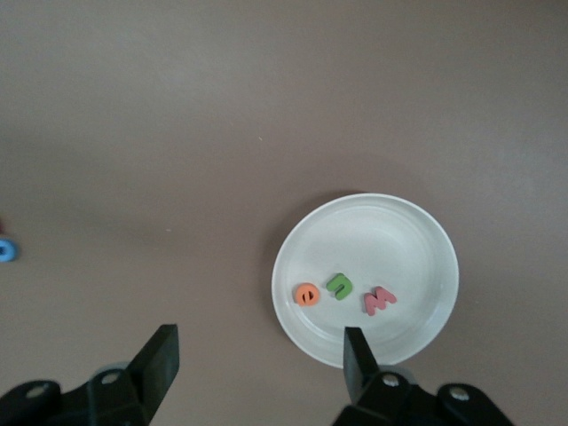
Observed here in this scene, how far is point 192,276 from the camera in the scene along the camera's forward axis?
1.269 feet

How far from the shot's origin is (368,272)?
1.252 ft

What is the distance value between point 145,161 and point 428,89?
0.304 meters

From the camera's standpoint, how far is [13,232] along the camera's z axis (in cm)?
37.7

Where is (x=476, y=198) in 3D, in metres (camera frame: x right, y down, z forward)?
(0.206, -0.017, 0.371)

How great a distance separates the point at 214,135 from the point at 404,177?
20.6cm

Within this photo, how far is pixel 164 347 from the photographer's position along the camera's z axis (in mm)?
136

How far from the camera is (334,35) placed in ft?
1.116

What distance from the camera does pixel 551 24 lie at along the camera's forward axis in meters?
0.339

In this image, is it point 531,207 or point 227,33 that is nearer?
point 227,33

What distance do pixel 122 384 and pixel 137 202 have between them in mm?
294

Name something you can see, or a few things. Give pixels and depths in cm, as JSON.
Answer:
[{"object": "beige plate", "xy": [366, 277], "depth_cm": 38.3}]

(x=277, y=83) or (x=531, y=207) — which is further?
(x=531, y=207)

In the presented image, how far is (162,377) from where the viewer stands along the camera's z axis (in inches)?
5.28

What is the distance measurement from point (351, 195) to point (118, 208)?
25.0 centimetres

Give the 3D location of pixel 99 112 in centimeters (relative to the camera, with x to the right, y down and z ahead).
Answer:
(-19.4, -10.6, 35.4)

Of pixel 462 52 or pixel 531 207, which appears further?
pixel 531 207

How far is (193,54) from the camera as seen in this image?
0.344 metres
